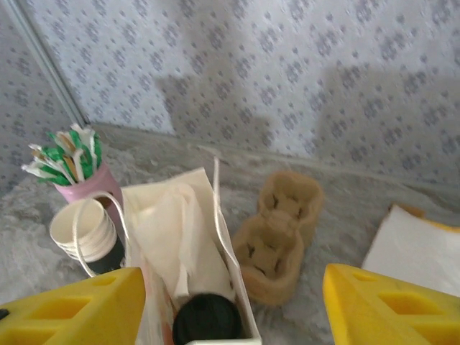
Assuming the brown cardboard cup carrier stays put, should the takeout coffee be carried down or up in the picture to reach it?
up
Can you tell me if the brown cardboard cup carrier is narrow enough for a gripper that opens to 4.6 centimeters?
No
